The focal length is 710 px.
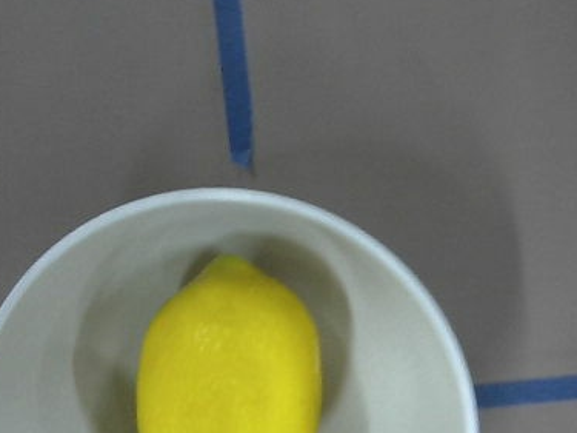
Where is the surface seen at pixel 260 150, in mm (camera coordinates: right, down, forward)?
(-10, -24, 267)

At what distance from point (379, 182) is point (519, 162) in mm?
52

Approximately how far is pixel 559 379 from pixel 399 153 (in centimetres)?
10.6

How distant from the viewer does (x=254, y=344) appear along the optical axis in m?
0.222

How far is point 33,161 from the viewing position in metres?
0.276

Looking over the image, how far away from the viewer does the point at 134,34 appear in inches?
10.48

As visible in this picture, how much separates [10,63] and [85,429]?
13.7cm

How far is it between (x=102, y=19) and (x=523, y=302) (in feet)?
0.614

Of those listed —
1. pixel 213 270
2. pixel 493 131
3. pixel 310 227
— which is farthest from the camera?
pixel 493 131

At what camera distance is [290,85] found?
26.3 centimetres

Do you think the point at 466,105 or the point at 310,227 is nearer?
the point at 310,227

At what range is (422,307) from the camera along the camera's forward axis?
0.642ft

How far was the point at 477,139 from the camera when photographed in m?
0.260

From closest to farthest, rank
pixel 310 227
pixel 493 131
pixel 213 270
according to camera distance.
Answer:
pixel 310 227 → pixel 213 270 → pixel 493 131

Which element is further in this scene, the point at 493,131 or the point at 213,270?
the point at 493,131

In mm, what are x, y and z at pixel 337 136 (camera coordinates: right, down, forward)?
(18, -29, 264)

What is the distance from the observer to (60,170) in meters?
0.275

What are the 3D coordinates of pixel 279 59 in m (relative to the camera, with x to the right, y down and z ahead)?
(-0.003, -0.057, 0.263)

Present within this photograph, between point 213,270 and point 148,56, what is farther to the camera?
point 148,56

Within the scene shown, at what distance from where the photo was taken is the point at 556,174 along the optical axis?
25.9 centimetres

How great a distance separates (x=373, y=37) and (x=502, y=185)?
7.1cm

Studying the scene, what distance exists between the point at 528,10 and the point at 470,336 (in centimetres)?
12.1

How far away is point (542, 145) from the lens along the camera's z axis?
10.17 inches
